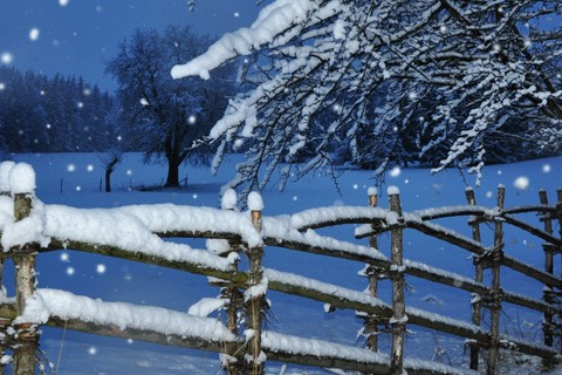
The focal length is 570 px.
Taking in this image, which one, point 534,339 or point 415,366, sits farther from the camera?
point 534,339

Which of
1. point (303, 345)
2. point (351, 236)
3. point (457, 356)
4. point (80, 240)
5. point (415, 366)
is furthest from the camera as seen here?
point (351, 236)

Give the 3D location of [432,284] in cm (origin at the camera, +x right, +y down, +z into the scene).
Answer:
(345, 218, 1300)

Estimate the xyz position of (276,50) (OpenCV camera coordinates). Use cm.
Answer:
(-3, -119, 489)

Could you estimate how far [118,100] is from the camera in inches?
1506

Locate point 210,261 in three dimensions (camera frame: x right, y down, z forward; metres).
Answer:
(-0.40, 0.42, 3.32)

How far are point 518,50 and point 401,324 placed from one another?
3.48 metres

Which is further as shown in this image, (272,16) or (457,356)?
(457,356)

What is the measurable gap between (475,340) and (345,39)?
11.1 ft

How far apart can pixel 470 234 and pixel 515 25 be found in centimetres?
1677

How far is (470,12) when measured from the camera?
5.43 m

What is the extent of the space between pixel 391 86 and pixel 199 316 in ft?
16.5

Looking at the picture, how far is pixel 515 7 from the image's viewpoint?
15.1ft

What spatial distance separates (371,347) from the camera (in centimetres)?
488

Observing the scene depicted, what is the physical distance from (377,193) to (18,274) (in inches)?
137

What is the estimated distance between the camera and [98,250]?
2.80 meters

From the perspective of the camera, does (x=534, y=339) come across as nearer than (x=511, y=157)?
Yes

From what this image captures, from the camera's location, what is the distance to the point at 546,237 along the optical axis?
7.07 meters

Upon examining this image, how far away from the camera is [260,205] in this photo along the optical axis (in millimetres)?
3612

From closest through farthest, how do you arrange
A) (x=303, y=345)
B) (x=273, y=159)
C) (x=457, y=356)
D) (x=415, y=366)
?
1. (x=303, y=345)
2. (x=415, y=366)
3. (x=273, y=159)
4. (x=457, y=356)

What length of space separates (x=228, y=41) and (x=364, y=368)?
263 centimetres

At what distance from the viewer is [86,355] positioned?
667 cm

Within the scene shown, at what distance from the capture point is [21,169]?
2.48 metres
